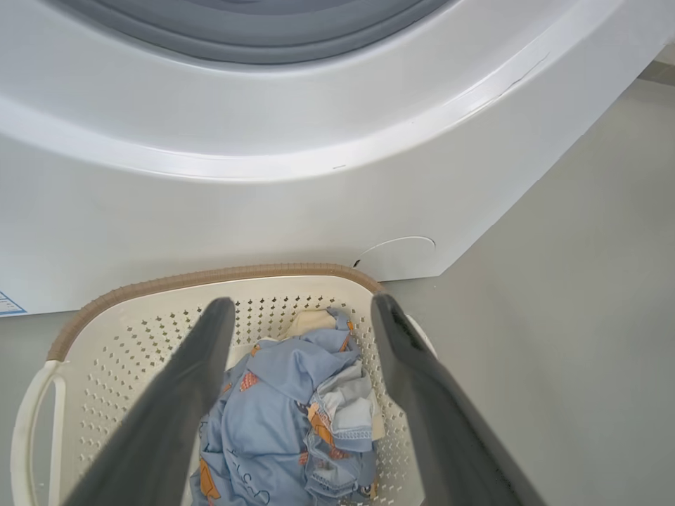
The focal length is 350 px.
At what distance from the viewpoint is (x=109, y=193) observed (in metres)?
0.229

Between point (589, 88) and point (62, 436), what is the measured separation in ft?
1.498

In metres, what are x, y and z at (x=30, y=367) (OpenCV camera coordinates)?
(-0.322, 0.121, 0.337)

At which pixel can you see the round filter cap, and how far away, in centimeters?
(398,257), 44.4 centimeters

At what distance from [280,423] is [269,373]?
0.139ft

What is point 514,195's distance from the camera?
1.241 feet

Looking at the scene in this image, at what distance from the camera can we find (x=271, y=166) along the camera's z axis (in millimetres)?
265

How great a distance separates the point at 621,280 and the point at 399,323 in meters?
0.781

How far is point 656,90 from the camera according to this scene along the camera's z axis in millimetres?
1350

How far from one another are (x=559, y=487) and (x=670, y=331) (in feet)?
1.357

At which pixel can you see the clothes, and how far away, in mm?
(286, 414), 301 mm

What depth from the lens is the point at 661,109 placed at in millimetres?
1259

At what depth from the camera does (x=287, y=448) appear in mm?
301

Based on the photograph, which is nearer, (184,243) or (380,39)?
(380,39)

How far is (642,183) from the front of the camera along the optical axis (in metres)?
0.922

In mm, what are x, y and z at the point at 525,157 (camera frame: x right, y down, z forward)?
(168, -86, 323)

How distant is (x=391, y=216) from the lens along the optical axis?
35.4cm

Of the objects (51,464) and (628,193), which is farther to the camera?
(628,193)
